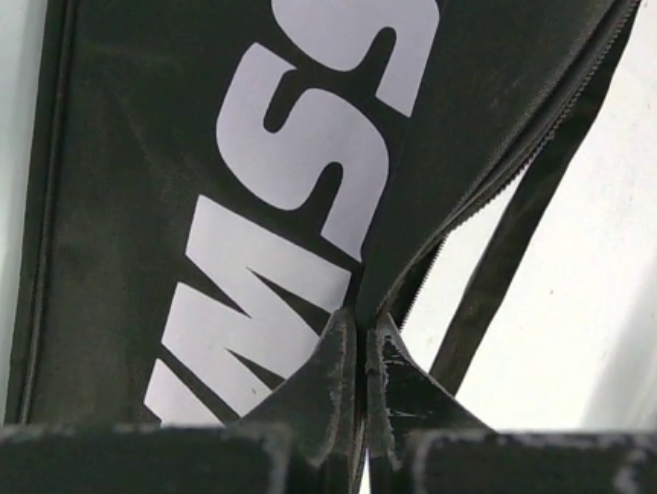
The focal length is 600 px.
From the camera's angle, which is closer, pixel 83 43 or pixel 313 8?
pixel 83 43

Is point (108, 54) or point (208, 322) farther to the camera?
point (208, 322)

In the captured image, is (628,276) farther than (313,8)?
Yes

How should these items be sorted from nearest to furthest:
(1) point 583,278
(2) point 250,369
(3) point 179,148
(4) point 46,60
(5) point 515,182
(4) point 46,60
(3) point 179,148
(2) point 250,369
(5) point 515,182
(1) point 583,278

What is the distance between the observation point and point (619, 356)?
0.411 m

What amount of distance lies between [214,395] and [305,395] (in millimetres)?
148

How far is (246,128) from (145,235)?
53 mm

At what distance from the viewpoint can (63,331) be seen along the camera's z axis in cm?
20.7

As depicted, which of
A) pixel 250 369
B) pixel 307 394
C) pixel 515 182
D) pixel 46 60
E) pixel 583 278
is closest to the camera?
pixel 307 394

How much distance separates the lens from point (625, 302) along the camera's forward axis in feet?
1.303

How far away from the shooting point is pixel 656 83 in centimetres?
35.4

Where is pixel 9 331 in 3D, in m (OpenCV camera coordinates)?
(-0.100, 0.027, 0.194)

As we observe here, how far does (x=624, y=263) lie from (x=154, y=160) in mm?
313

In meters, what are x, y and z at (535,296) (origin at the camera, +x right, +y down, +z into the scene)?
(0.121, 0.029, 0.338)

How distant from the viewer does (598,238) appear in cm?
36.0

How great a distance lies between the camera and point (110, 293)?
0.214 metres

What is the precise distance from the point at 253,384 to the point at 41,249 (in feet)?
0.303

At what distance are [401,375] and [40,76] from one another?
144 mm

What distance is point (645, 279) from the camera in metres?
0.406

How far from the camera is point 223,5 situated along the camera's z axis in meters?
0.209

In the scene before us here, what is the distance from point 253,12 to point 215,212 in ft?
0.238

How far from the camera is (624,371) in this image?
42.1cm

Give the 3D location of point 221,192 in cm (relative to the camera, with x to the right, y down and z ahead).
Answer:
(-3.9, -2.0, 22.3)
